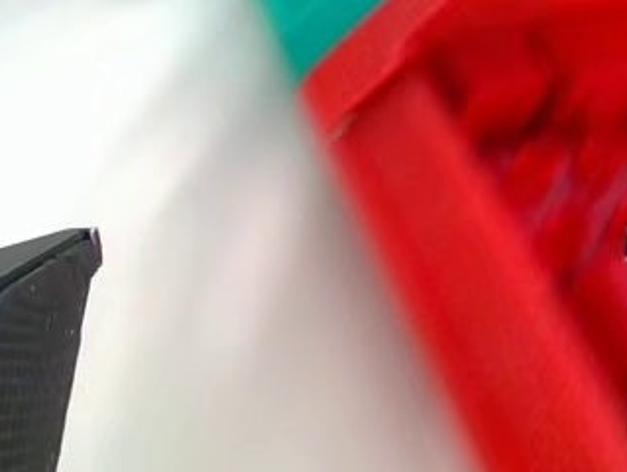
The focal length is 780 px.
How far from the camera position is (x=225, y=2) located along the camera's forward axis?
229mm

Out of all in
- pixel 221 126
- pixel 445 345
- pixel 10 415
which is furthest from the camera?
pixel 221 126

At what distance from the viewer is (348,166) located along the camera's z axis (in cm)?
17.6

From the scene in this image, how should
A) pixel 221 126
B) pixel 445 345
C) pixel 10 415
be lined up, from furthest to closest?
pixel 221 126, pixel 445 345, pixel 10 415

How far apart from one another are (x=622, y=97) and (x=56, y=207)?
0.445 feet

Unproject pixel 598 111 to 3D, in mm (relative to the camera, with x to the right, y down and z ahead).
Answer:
(66, -29, 175)

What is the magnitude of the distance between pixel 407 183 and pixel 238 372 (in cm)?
5.4

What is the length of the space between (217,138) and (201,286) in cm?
4.4

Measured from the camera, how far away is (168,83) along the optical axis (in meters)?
0.211

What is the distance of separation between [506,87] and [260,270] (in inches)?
2.73

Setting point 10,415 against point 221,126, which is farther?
point 221,126

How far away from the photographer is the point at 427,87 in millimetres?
165

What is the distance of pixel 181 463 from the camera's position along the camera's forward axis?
0.512 ft

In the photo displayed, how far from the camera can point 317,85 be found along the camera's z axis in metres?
0.179

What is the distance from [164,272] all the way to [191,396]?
0.101ft

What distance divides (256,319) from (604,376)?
0.075 metres

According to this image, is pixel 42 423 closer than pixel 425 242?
Yes

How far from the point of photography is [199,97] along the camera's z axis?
0.209 metres

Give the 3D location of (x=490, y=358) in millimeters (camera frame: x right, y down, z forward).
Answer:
(34, 23, 148)

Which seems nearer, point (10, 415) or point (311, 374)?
point (10, 415)

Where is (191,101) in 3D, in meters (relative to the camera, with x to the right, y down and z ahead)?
(-0.033, -0.036, 0.208)

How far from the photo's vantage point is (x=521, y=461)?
13.8 cm

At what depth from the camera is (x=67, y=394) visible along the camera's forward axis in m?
0.091
